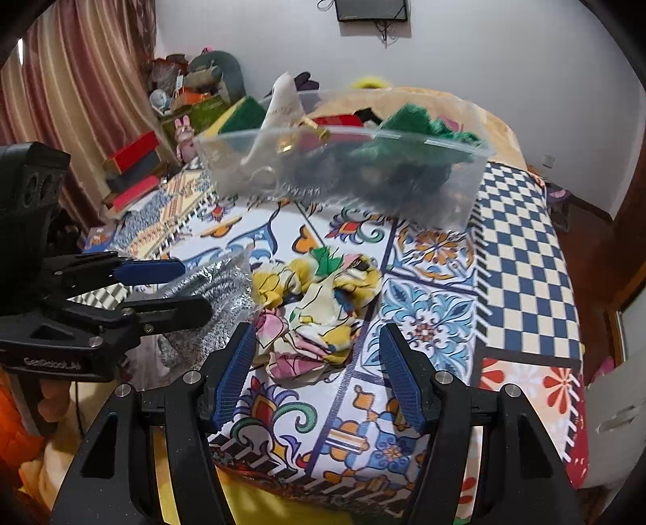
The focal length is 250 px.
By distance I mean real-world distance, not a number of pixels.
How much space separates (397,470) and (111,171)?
1324mm

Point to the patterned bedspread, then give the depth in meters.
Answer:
(521, 250), 0.151 meters

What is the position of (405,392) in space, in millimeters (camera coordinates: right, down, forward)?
(33, 45, 79)

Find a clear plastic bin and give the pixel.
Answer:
(347, 178)

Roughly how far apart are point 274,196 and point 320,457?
216mm

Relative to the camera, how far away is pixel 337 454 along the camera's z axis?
0.095m

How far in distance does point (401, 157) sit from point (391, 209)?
4.9 cm

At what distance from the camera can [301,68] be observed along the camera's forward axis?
1.231m

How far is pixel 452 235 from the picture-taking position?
0.173 metres

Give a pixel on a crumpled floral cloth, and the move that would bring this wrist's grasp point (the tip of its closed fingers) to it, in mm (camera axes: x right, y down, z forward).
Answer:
[319, 315], offset (1, -13, -5)

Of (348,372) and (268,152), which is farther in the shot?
(268,152)

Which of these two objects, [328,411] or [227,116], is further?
[227,116]

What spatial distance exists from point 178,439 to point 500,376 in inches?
6.01

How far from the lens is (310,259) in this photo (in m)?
0.156

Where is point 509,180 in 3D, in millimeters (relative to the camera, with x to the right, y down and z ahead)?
(221, -100, 208)

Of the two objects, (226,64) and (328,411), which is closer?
(328,411)

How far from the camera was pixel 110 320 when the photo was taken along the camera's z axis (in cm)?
8.4

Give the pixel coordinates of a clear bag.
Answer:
(210, 291)

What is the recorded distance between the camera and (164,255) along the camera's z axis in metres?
0.216

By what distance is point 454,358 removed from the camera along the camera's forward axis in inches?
4.62

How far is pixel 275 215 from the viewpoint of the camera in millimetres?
220
